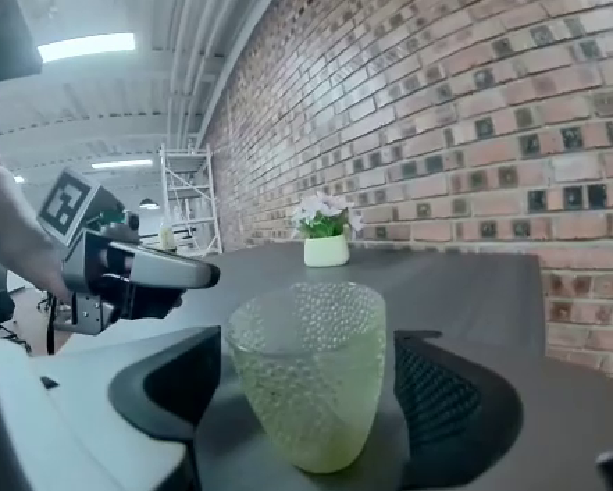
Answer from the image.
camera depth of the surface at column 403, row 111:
51 centimeters
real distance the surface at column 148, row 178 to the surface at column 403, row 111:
532 centimeters
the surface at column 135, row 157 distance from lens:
375 centimeters
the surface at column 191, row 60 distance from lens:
139 centimeters
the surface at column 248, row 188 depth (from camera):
155 centimeters
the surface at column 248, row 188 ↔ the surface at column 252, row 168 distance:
18 centimeters
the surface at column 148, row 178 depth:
395 centimeters
